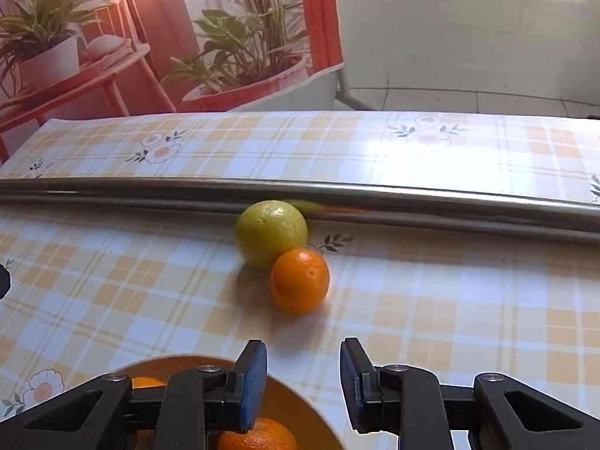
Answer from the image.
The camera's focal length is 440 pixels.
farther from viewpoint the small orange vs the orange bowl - The small orange.
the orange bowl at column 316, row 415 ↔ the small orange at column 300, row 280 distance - 8.1 centimeters.
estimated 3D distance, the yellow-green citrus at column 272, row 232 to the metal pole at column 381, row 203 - 7.4 centimeters.
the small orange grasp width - 3.5 centimeters.
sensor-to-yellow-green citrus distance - 26.7 centimeters.
